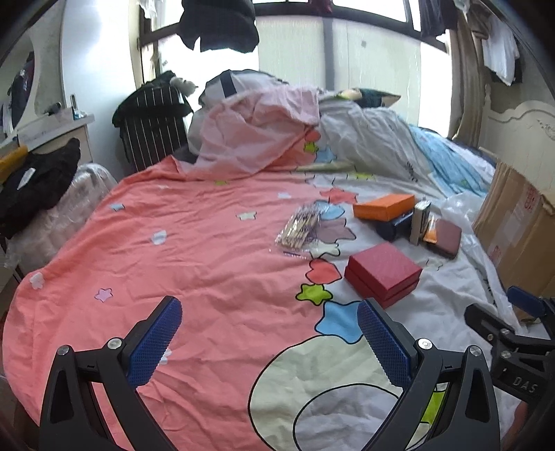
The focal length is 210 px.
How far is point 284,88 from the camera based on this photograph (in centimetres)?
50.6

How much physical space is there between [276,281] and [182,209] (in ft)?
0.840

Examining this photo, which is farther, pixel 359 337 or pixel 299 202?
pixel 299 202

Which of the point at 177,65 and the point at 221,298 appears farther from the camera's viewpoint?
the point at 177,65

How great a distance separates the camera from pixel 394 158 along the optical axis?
47.6cm

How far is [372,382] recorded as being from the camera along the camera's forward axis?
5.72 inches

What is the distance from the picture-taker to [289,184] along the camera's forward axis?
45.7cm

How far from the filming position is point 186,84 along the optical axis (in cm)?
73.8

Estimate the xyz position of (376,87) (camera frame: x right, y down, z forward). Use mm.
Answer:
(712, -996, 1024)

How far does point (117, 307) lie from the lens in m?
0.219

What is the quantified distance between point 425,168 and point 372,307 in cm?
64.6

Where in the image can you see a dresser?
(52,135)

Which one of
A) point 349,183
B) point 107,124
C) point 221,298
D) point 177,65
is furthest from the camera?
point 177,65

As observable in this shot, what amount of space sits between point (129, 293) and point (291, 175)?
0.426m

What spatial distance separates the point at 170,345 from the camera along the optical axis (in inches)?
7.26

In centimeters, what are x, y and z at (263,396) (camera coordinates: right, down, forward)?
(-0.5, 13.7, 14.9)

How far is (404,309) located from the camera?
0.202m

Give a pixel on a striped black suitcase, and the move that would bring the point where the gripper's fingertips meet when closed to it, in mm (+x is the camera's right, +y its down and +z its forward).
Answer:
(153, 132), offset (-492, -481, 597)

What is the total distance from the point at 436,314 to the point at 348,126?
1.706 feet
